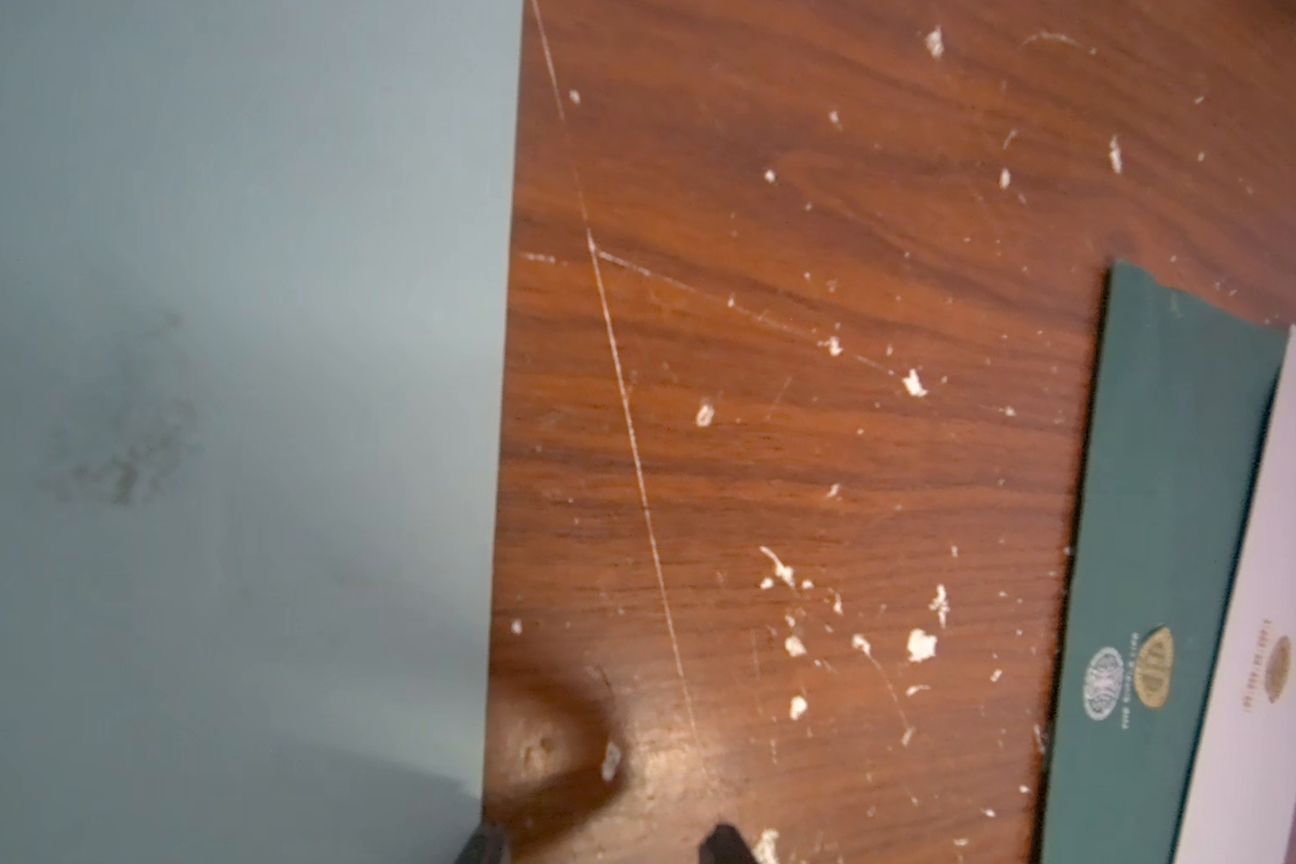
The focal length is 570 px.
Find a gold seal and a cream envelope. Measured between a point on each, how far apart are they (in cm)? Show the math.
Gold seal: at (1152, 669), depth ≈ 18.2 cm
Cream envelope: at (1272, 655), depth ≈ 21.7 cm
Gap in the image plane ≈ 8.0 cm
Depth gap = 21.7 − 18.2 = 3.5 cm
Distance = √(gap in the image plane² + depth gap²) = √(8.0² + 3.5²) = 8.7 cm
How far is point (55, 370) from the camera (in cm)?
6.6
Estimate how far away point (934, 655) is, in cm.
13.8
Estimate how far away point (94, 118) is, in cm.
6.6
